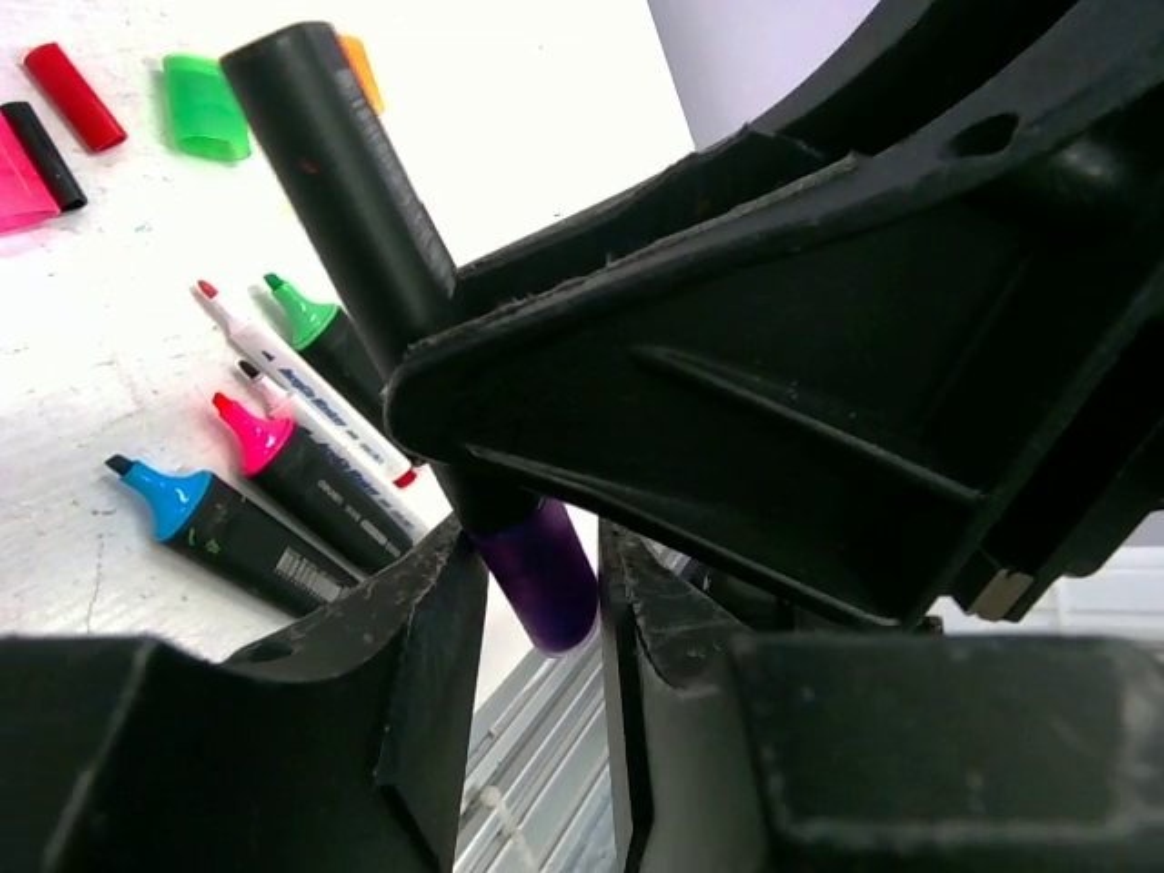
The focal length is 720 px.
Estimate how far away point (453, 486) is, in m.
0.112
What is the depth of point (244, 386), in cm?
26.1
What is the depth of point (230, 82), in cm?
8.2
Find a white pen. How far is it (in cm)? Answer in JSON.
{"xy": [248, 335], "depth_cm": 25.9}
